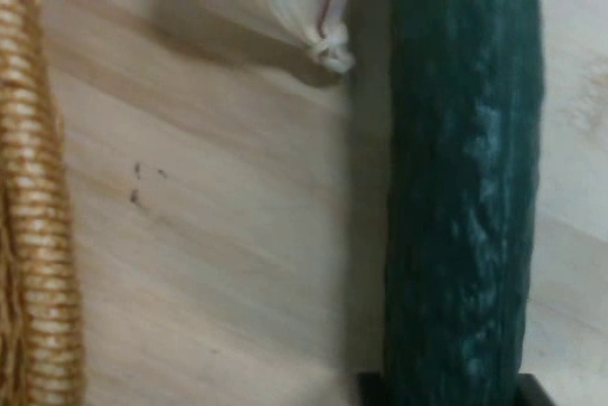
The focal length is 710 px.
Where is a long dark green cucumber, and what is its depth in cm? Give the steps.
Position in the image: (466, 56)
Edges: (388, 257), (529, 260)
Apparent size = √((529 - 388)² + (260 - 257)²) = 141 px
Actual size ≈ 3.3 cm
Depth = focal length · actual size / apparent size = 710 · 3.3 / 141 = 16.6 cm
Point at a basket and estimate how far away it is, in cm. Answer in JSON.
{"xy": [2, 141], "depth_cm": 13.5}
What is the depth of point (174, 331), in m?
0.21
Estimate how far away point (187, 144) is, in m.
0.21
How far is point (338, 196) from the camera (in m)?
0.21
